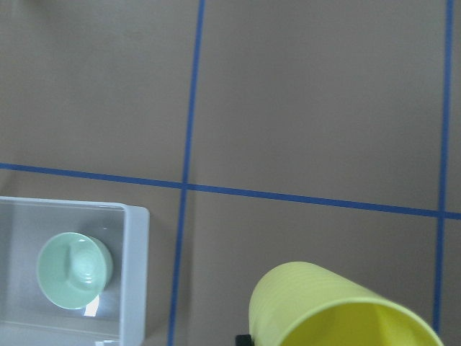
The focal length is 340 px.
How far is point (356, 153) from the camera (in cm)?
53.0
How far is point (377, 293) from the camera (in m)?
0.513
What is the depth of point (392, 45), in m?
0.533
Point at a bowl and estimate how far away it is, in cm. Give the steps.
Pixel: (74, 263)
Opposite edges: (38, 260), (108, 282)
Apparent span = √((108 − 38)² + (282 − 260)²) = 73 px
Physical span ≈ 12.2 cm
Depth = focal length × physical span / apparent span = 340 × 12.2 / 73 = 56.8 cm
